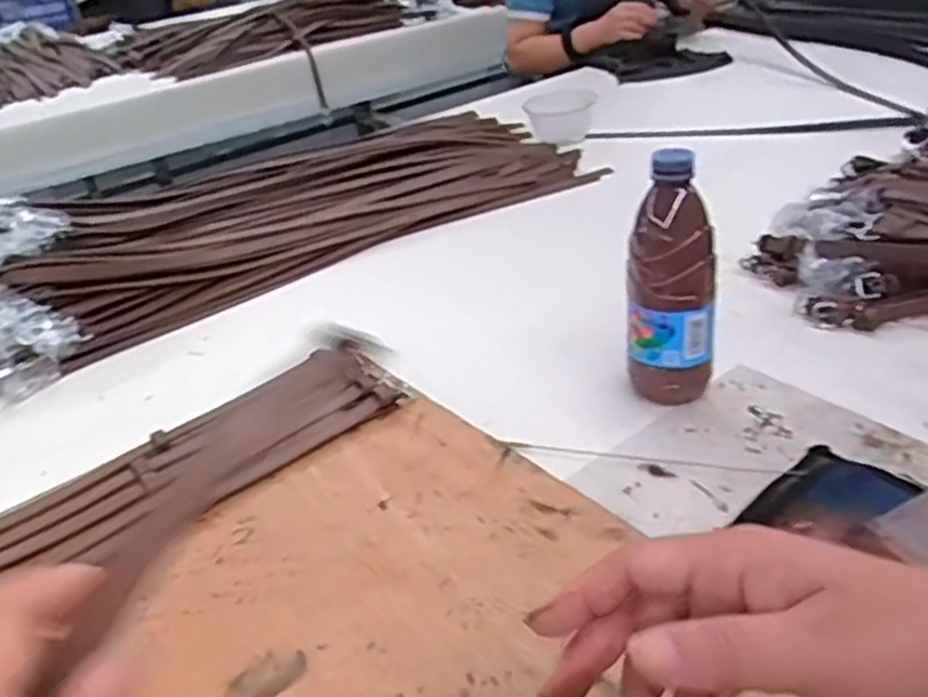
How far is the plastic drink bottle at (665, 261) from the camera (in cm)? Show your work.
Edge pixels: (670, 148), (670, 404)
True span ~ 20.0 cm
Apparent span = 404 - 148 = 256 px
Focal length ~ 800 px
Depth = focal length * true span / apparent span = 800 * 20.0 / 256 = 62.5 cm
